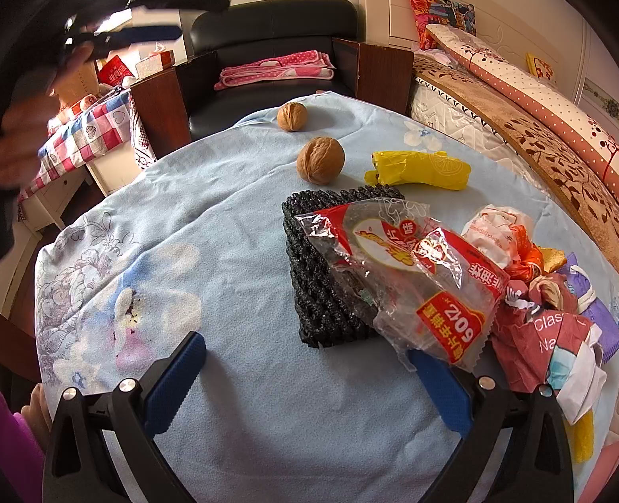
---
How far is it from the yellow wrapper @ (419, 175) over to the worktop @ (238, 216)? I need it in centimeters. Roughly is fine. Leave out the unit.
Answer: 14
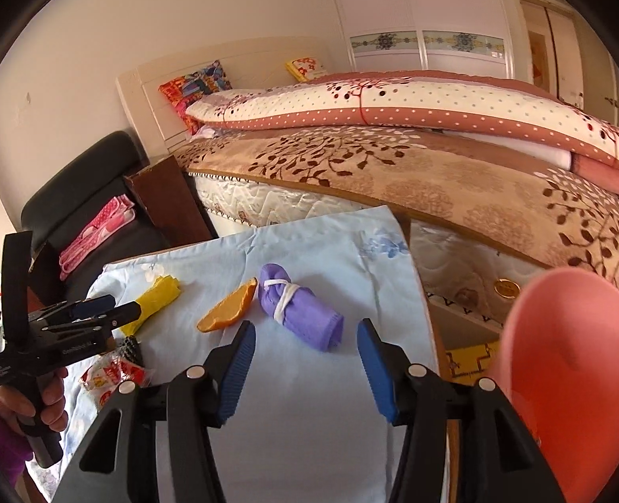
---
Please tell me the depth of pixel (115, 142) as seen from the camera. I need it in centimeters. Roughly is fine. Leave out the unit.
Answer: 89
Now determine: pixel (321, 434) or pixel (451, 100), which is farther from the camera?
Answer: pixel (451, 100)
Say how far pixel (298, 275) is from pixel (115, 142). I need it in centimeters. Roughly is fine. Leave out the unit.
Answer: 134
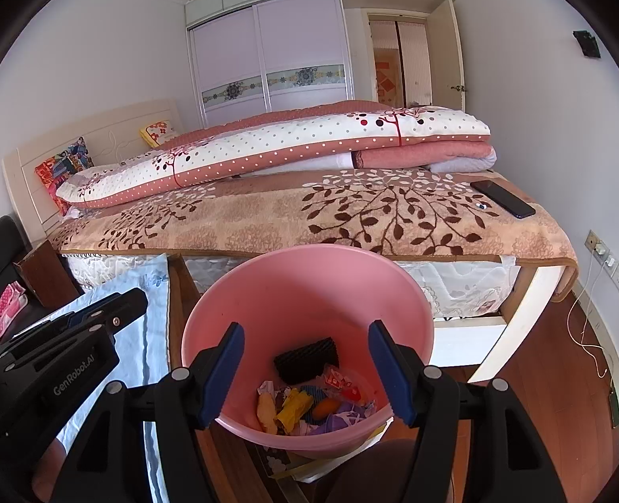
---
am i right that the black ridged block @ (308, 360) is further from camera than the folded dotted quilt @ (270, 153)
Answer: No.
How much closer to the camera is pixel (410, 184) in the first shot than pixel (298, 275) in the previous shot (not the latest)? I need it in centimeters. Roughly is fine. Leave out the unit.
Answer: 6
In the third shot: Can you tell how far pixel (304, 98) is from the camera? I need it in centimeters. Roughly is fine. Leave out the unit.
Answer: 218
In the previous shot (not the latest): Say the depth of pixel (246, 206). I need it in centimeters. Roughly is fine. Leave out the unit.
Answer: 66
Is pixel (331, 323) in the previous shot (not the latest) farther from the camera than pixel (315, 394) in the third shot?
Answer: No.
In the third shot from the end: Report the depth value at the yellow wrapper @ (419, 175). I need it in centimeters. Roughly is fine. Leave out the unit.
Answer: 16
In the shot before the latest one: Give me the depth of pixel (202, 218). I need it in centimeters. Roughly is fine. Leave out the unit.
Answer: 89
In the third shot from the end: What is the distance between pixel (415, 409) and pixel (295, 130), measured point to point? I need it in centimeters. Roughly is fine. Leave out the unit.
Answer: 26
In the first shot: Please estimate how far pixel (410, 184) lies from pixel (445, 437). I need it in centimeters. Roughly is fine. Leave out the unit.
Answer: 18
